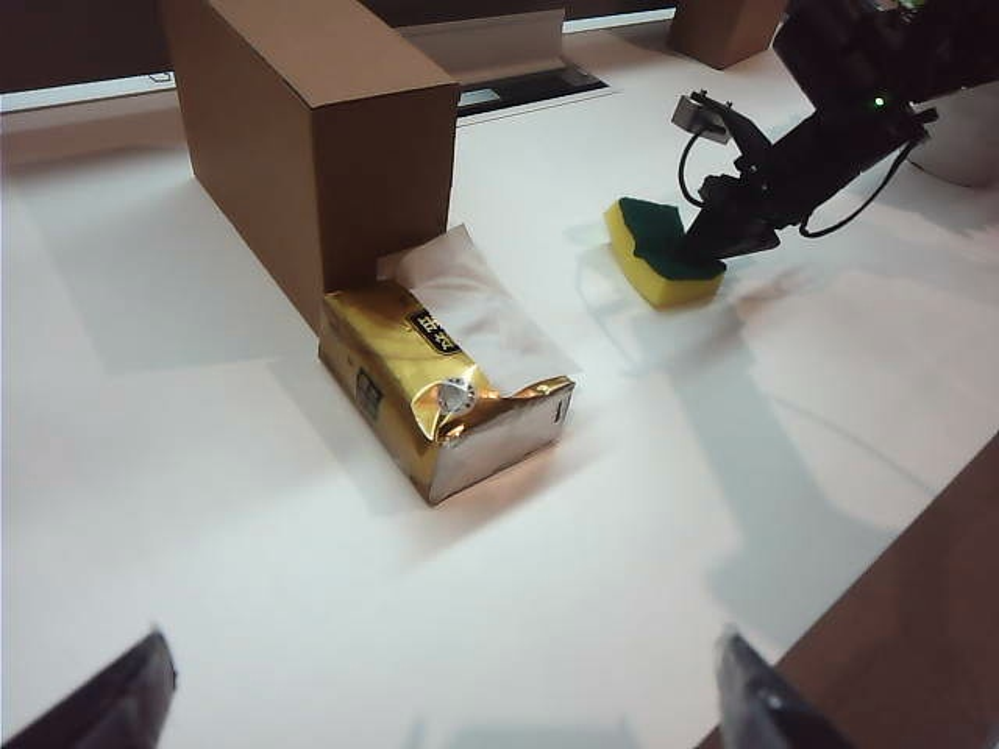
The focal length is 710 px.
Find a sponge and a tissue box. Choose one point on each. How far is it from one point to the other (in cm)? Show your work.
Sponge: pixel (647, 230), depth: about 60.2 cm
Tissue box: pixel (448, 428), depth: about 37.6 cm
Gap across the image: about 21.2 cm
Depth gap = 60.2 - 37.6 = 22.6 cm
Straight-line distance = sqrt(gap across the image^2 + depth gap^2) = sqrt(21.2^2 + 22.6^2) = 31.0 cm
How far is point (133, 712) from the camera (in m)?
0.087
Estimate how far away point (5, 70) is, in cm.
58.1
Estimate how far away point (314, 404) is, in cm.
44.4
